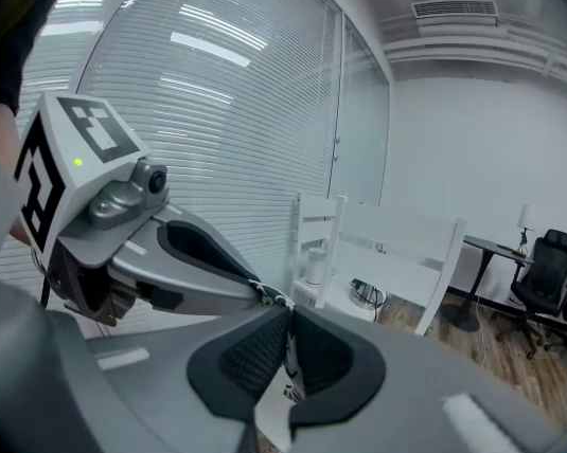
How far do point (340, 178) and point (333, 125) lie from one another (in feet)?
1.093

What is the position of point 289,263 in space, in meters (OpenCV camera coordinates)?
(0.034, 0.199, 0.854)

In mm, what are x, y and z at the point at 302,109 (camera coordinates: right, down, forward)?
(85, -562, 659)

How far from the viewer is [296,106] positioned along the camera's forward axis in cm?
63.2

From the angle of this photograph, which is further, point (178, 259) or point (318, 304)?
point (318, 304)

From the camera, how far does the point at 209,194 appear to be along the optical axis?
510mm

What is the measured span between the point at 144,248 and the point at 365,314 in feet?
2.282

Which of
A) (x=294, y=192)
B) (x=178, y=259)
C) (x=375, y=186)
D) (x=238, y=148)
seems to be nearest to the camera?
(x=178, y=259)

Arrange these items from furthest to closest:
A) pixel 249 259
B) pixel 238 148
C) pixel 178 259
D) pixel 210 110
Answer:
1. pixel 249 259
2. pixel 238 148
3. pixel 210 110
4. pixel 178 259

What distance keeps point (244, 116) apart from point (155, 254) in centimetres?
59.3

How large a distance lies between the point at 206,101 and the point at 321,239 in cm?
85.1

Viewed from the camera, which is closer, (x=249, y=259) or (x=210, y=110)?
(x=210, y=110)

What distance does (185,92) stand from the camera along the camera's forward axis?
1.192ft

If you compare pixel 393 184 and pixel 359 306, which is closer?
pixel 359 306

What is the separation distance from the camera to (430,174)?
1.326m

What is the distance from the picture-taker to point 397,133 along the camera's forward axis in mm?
1514

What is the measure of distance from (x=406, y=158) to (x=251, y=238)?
1.975m

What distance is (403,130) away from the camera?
146.8cm

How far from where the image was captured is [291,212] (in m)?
0.774

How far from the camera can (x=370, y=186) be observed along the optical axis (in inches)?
54.35

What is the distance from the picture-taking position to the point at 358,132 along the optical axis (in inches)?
40.08

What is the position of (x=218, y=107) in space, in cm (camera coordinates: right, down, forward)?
(-22.1, -39.7, 44.3)

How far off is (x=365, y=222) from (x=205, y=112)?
609 millimetres
